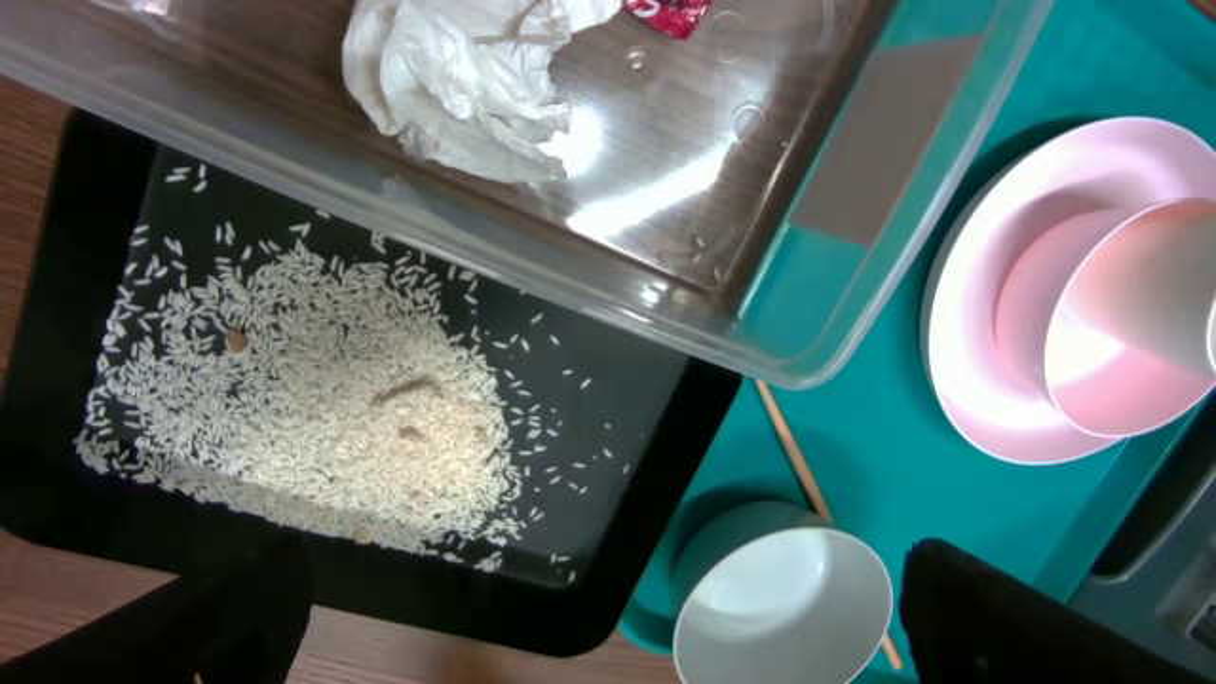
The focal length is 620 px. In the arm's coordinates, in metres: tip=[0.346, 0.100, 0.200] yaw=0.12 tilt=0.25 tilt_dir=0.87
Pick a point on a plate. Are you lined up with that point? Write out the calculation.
Plate: pixel (1125, 162)
Spot straight below the gripper: (527, 294)
Error right in the image ~ 0.299 m
Error up in the image ~ 0.064 m
Image right, in the arm's axes = (cos(yaw), sin(yaw)) = (cos(0.12), sin(0.12)) = (0.993, 0.120)
Image up, in the arm's axes = (-sin(yaw), cos(yaw)) = (-0.120, 0.993)
Move = error right * image right + error up * image up = 0.299 * (0.993, 0.120) + 0.064 * (-0.120, 0.993) = (0.289, 0.099) m
Goal = tip + move = (0.346, 0.100) + (0.289, 0.099) = (0.635, 0.199) m
Distance to move = sqrt(0.289**2 + 0.099**2) = 0.305 m
Lined up (within 0.02 m)? 0.305 >= 0.02, so no
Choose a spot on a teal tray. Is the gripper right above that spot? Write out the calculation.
Teal tray: pixel (914, 487)
Spot straight below the gripper: (527, 294)
Error right in the image ~ 0.224 m
Error up in the image ~ -0.123 m
Image right, in the arm's axes = (cos(yaw), sin(yaw)) = (cos(0.12), sin(0.12)) = (0.993, 0.120)
Image up, in the arm's axes = (-sin(yaw), cos(yaw)) = (-0.120, 0.993)
Move = error right * image right + error up * image up = 0.224 * (0.993, 0.120) + (-0.123) * (-0.120, 0.993) = (0.237, -0.095) m
Goal = tip + move = (0.346, 0.100) + (0.237, -0.095) = (0.583, 0.005) m
Distance to move = sqrt(0.237**2 + (-0.095)**2) = 0.255 m
Lined up (within 0.02 m)? 0.255 >= 0.02, so no
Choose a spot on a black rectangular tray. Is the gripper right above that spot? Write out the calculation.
Black rectangular tray: pixel (78, 512)
Spot straight below the gripper: (527, 294)
Error right in the image ~ -0.204 m
Error up in the image ~ -0.093 m
Image right, in the arm's axes = (cos(yaw), sin(yaw)) = (cos(0.12), sin(0.12)) = (0.993, 0.120)
Image up, in the arm's axes = (-sin(yaw), cos(yaw)) = (-0.120, 0.993)
Move = error right * image right + error up * image up = -0.204 * (0.993, 0.120) + (-0.093) * (-0.120, 0.993) = (-0.191, -0.117) m
Goal = tip + move = (0.346, 0.100) + (-0.191, -0.117) = (0.155, -0.017) m
Distance to move = sqrt((-0.191)**2 + (-0.117)**2) = 0.224 m
Lined up (within 0.02 m)? 0.224 >= 0.02, so no
